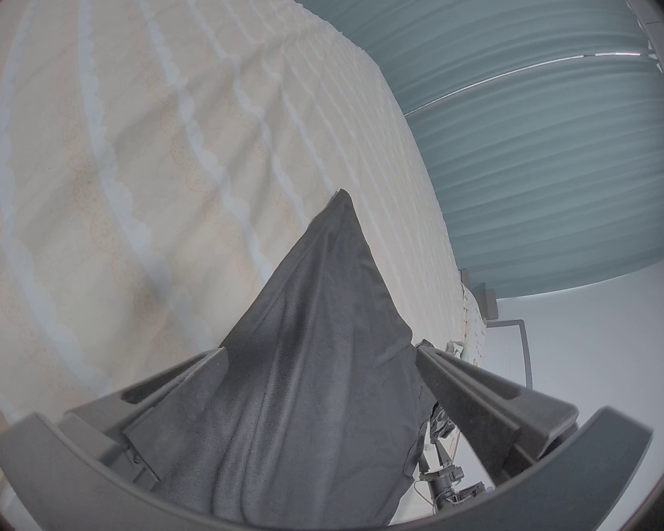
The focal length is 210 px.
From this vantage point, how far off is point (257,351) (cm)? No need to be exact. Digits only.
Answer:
15
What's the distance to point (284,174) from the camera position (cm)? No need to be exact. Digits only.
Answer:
21
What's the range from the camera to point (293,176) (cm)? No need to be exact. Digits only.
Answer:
22
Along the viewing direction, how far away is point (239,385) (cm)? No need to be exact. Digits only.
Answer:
14
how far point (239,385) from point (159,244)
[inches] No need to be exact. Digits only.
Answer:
5
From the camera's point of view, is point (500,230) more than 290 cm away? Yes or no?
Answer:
no
